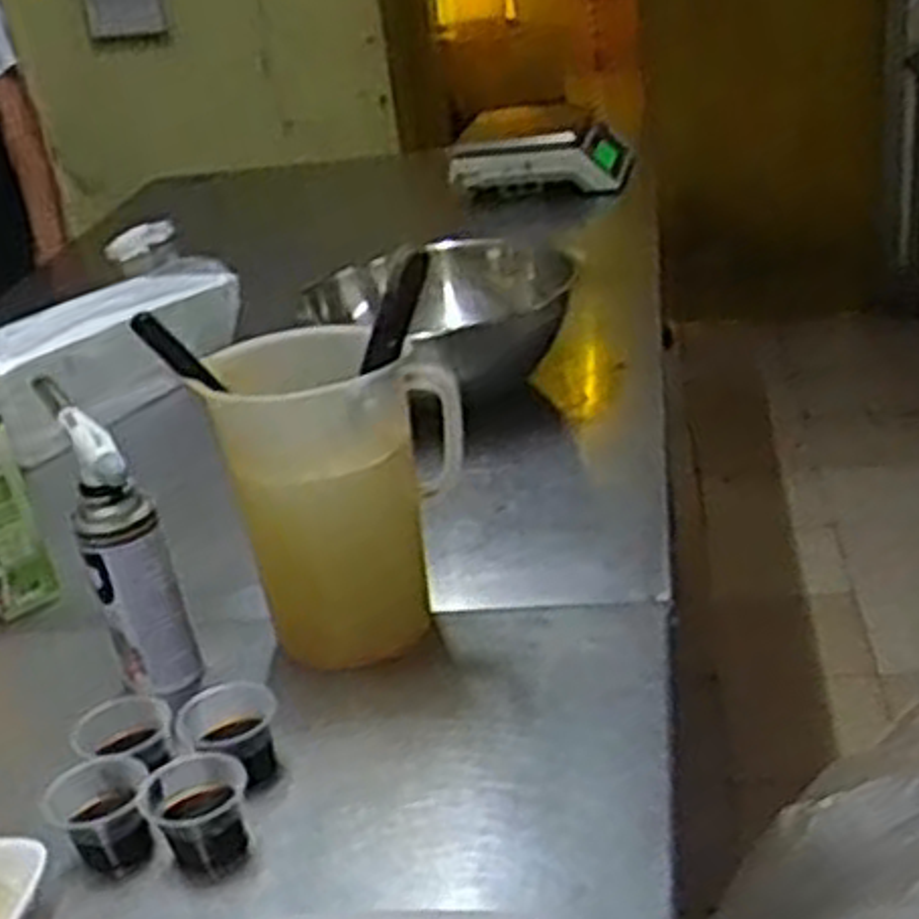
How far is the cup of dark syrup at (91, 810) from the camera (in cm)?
89.5
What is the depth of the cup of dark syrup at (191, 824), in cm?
88.9
